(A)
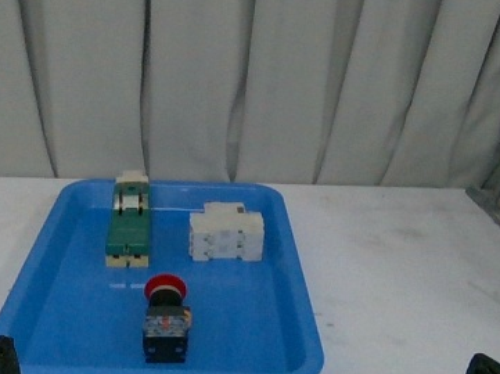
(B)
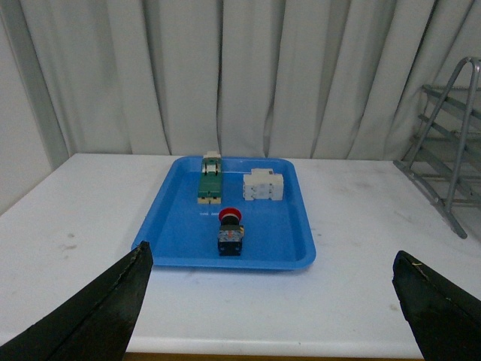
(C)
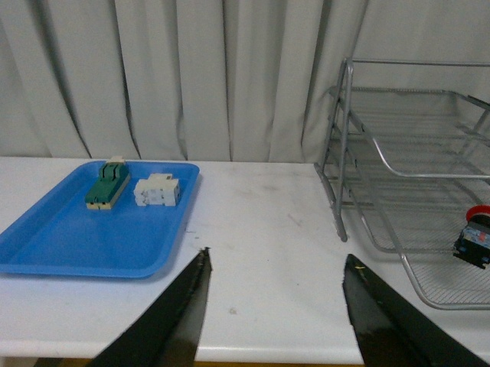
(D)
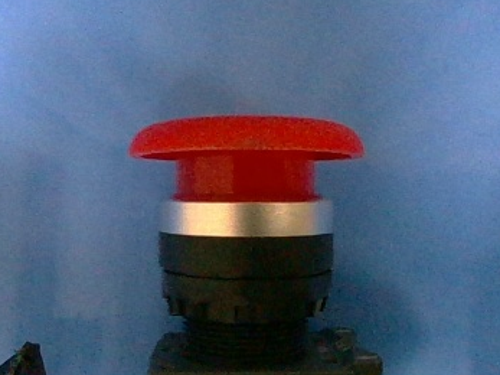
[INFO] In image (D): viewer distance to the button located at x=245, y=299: 0.094 metres.
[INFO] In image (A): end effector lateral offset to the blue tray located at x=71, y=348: Left by 0.104 metres.
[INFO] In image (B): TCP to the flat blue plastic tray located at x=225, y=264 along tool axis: 0.225 metres.
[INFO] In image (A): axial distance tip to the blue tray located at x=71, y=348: 0.284 metres.
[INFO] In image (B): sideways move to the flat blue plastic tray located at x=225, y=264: Left by 0.029 metres.
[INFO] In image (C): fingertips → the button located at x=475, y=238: 0.338 metres.
